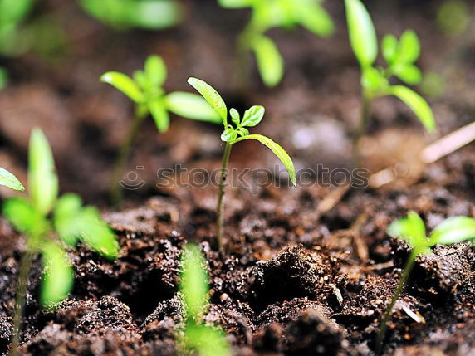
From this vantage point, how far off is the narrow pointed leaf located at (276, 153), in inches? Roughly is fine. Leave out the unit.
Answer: 8
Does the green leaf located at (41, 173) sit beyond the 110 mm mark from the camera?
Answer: Yes.
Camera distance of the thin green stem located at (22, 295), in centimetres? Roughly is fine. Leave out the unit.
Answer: 20
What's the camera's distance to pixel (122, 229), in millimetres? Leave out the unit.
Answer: 216
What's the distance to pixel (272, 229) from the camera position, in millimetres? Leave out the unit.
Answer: 228
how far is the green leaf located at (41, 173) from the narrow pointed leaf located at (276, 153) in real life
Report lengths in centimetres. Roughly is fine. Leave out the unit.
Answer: 7
